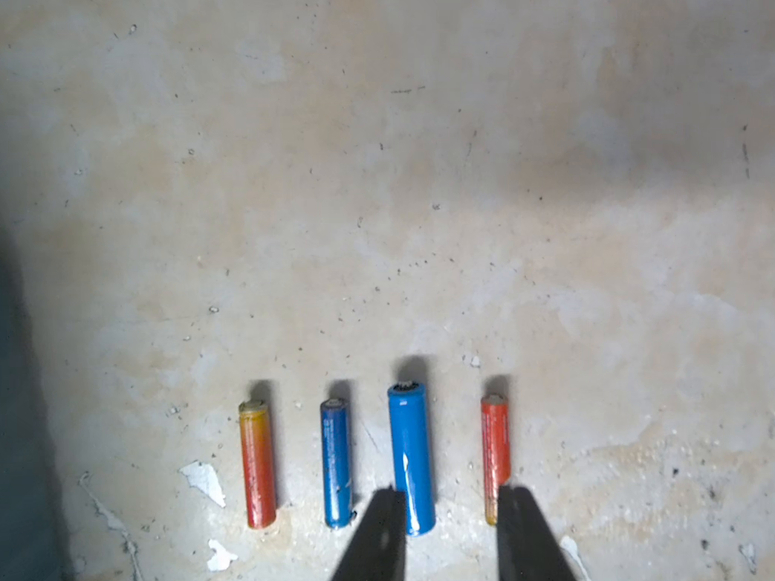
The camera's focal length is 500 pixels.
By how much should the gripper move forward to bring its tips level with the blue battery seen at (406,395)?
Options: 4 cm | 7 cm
7 cm
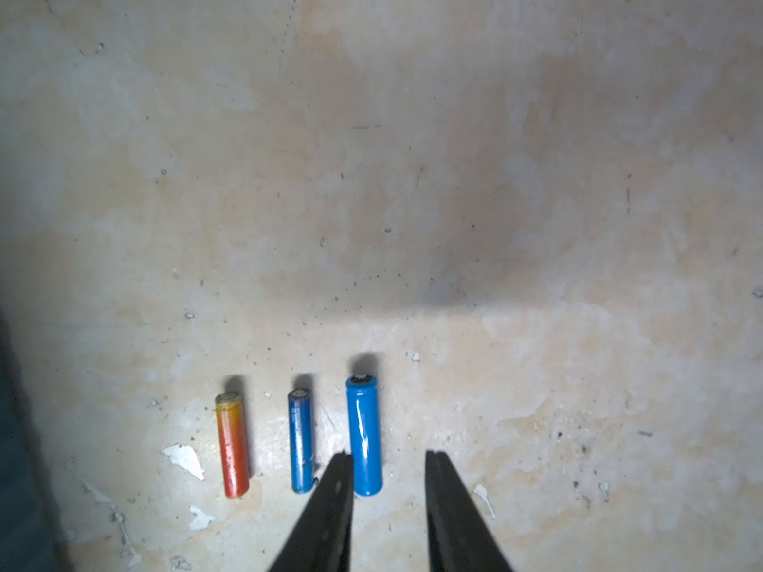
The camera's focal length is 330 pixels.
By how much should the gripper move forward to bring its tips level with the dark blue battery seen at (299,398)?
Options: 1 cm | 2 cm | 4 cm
4 cm
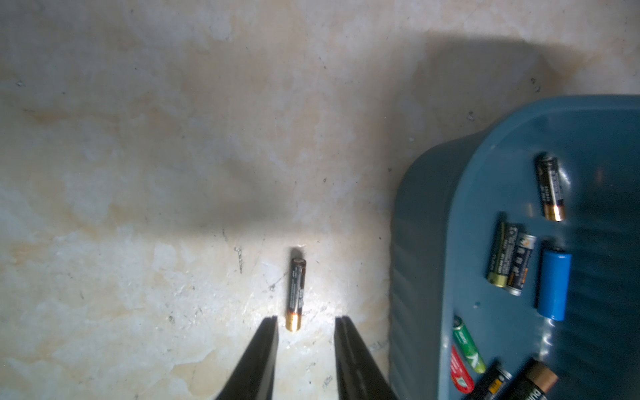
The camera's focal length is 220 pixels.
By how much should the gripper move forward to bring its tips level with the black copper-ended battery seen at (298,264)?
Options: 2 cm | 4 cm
4 cm
